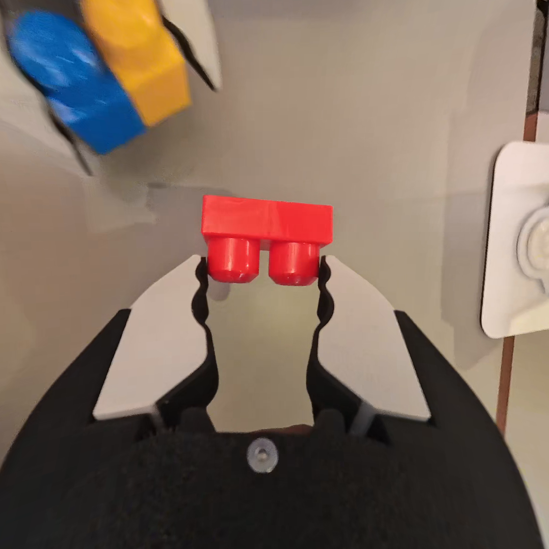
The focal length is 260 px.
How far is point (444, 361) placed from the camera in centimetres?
7.4

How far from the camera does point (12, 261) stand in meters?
0.174

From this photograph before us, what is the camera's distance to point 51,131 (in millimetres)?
120

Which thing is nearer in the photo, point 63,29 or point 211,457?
point 211,457

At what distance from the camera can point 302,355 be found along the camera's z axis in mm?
254

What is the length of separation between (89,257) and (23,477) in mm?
175

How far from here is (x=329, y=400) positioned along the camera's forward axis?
0.071m

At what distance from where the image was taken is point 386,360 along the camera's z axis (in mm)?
73

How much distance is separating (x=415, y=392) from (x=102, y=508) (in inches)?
2.70

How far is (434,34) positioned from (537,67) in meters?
0.155

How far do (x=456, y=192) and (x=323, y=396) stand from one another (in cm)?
30.7

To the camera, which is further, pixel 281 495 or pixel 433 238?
pixel 433 238

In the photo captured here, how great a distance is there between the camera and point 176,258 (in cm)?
20.7

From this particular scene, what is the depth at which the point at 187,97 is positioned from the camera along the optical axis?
0.499 ft

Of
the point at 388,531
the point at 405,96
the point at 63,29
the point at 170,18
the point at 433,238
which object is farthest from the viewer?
the point at 433,238

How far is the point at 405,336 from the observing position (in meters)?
0.081

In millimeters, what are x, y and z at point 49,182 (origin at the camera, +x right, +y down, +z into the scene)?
(-157, -64, 175)

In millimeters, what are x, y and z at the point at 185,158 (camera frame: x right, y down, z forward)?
(-70, -90, 200)

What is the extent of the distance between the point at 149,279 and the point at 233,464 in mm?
183

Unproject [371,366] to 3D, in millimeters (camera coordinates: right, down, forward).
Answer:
(26, 25, 71)

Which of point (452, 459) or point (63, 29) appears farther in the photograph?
point (63, 29)

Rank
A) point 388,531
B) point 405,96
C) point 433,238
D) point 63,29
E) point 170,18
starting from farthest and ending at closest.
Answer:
point 433,238, point 405,96, point 170,18, point 63,29, point 388,531

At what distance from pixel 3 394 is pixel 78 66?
0.223m
